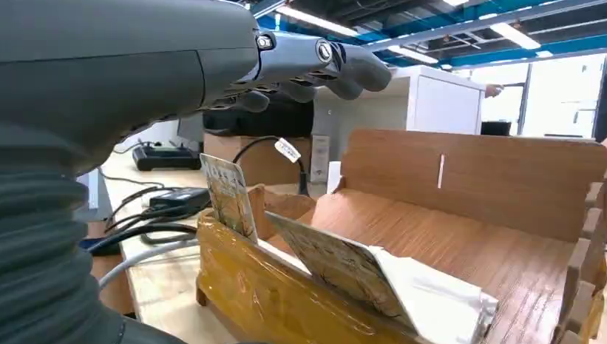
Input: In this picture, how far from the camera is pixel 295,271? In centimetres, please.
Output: That's 15.8 centimeters.
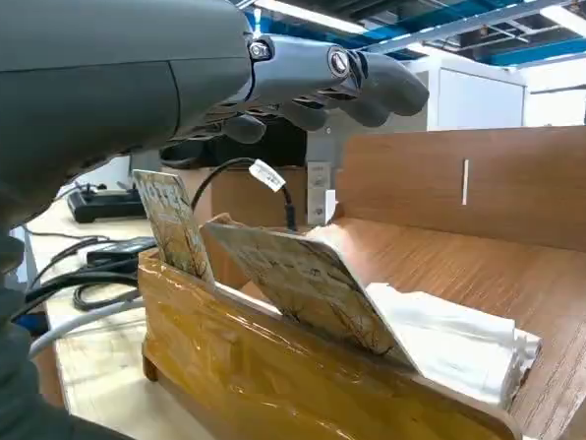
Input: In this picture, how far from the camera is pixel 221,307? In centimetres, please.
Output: That's 17.0 centimeters.
